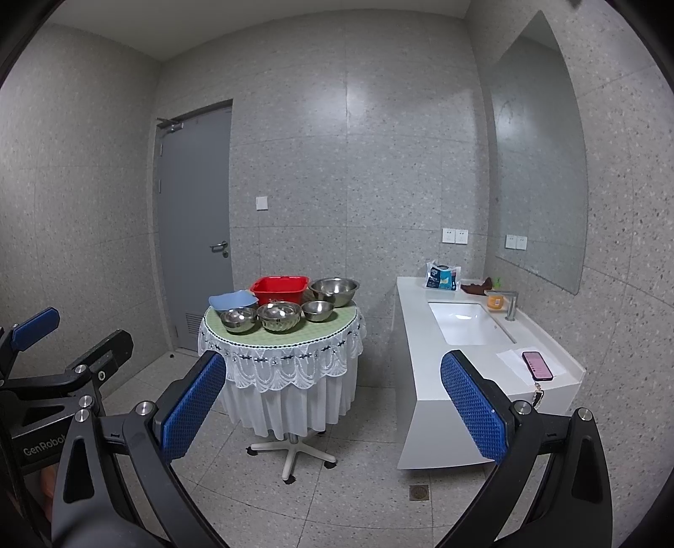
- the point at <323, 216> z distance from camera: 158 centimeters
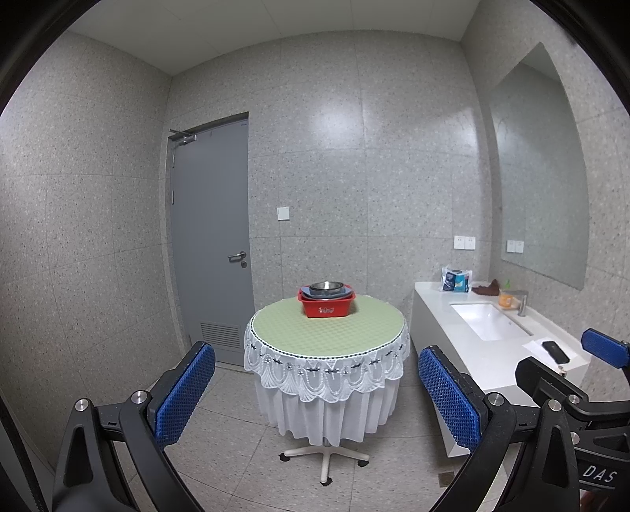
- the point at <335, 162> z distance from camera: 147 centimeters
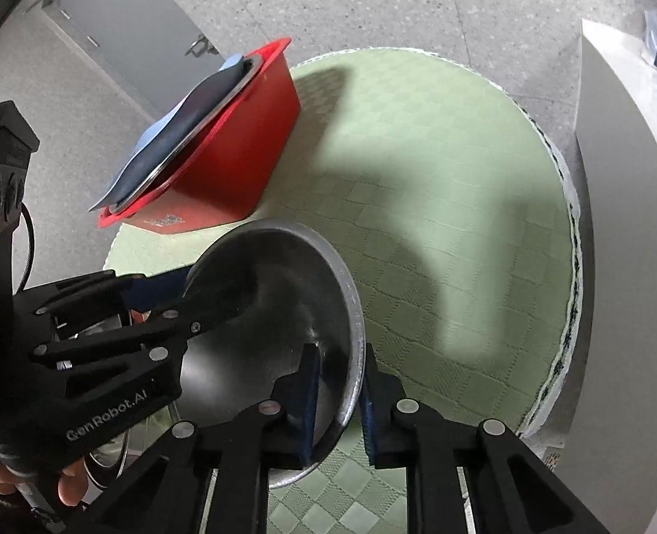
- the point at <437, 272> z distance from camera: 13 centimeters
